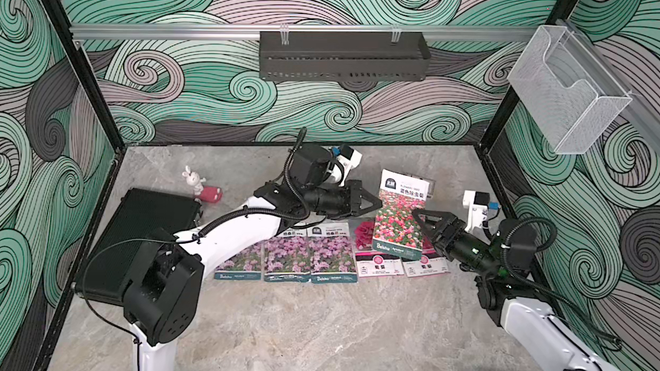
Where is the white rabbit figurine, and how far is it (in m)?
(193, 178), 1.047 m
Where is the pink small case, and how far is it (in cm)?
(209, 193), 110.2 cm
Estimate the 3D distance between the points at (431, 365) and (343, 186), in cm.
42.9
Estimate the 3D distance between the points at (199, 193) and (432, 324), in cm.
67.8
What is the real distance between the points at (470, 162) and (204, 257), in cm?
97.7
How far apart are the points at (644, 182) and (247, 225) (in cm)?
75.6
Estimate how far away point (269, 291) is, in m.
0.919
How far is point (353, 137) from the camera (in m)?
1.266
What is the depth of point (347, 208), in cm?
72.9
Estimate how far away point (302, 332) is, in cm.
85.9
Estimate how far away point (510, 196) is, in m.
1.158
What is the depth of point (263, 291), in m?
0.918
